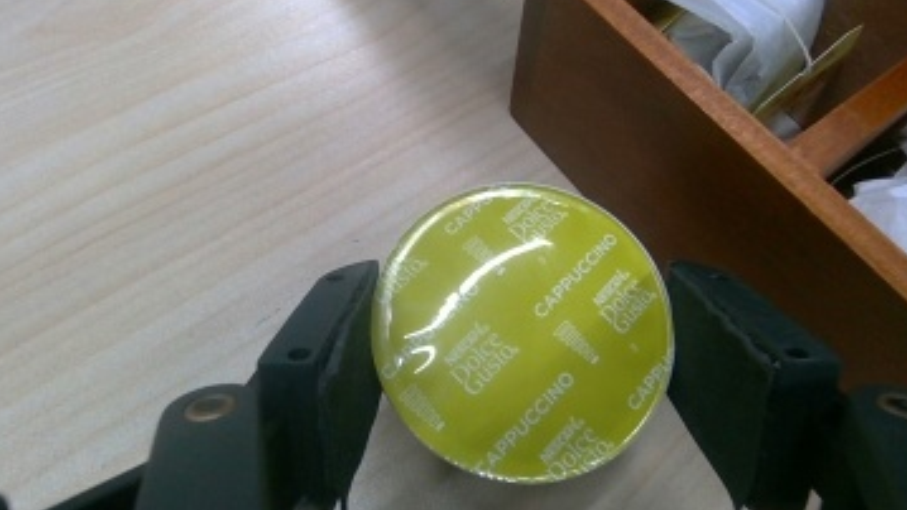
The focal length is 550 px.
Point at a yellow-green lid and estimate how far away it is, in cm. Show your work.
Position in the image: (524, 339)
Endpoints: (522, 185), (522, 480)
Span in the image = 480 - 185 = 295 px
Actual span: about 4.8 cm
Distance from the camera = focal length * actual span / span in the image = 550 * 4.8 / 295 = 8.9 cm
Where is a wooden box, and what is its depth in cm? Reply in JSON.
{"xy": [721, 193], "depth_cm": 10.4}
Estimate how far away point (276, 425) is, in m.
0.070
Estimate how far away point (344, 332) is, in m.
0.079
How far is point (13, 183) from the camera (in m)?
0.141
